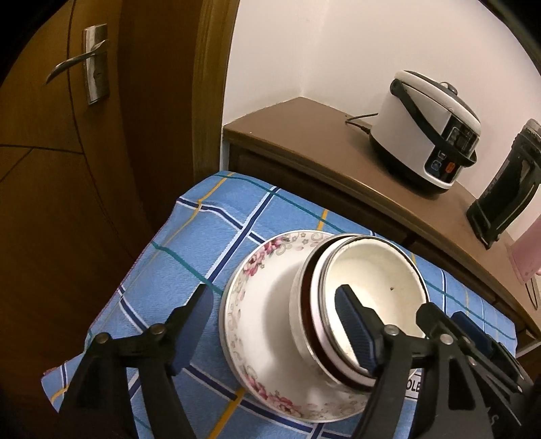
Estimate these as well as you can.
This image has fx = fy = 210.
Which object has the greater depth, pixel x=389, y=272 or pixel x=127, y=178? pixel x=127, y=178
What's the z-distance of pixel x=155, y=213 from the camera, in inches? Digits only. 18.6
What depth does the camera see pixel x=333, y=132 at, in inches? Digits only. 15.5
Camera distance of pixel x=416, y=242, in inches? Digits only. 11.8
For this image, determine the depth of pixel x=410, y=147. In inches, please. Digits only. 10.5
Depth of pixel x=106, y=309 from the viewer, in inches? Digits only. 6.5
